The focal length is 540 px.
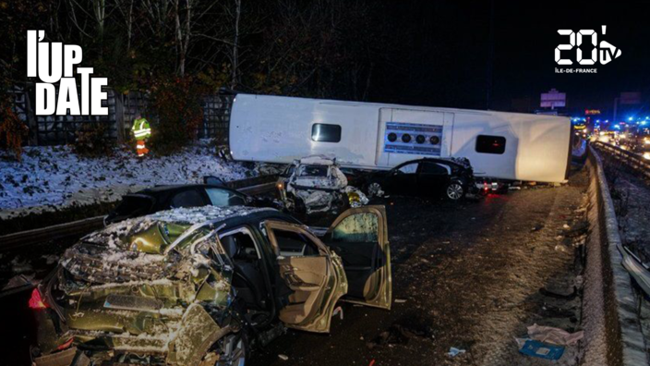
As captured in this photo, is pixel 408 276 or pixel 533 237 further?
pixel 533 237

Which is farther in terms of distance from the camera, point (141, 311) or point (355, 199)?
point (355, 199)

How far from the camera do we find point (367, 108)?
66.9 feet

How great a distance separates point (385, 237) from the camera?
629 cm

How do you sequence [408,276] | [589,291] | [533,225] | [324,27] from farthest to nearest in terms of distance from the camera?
[324,27] → [533,225] → [408,276] → [589,291]

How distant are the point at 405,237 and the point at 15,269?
7.43 meters

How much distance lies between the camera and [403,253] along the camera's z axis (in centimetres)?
1021

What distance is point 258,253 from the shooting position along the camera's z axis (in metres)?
5.07

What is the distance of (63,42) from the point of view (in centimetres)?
1947

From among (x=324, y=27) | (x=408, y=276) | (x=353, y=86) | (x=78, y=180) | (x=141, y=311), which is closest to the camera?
(x=141, y=311)

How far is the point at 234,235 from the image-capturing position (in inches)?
214

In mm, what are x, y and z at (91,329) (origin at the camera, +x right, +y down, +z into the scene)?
(-1823, 1144, 4191)

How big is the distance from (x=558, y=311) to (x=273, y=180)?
16615mm

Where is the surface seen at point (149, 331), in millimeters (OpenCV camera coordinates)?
(-1342, 1131, 4090)

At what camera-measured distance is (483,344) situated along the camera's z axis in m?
6.01

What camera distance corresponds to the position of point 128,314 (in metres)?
4.15

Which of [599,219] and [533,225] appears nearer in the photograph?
[599,219]

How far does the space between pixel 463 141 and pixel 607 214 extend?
10.1m

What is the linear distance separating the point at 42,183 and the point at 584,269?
14140 millimetres

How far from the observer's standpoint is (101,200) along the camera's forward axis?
15.4 m

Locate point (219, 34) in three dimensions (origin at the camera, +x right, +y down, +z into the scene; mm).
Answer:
(-5116, -7171, 25938)

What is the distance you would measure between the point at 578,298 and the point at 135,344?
607cm

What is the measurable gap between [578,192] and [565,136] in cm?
243
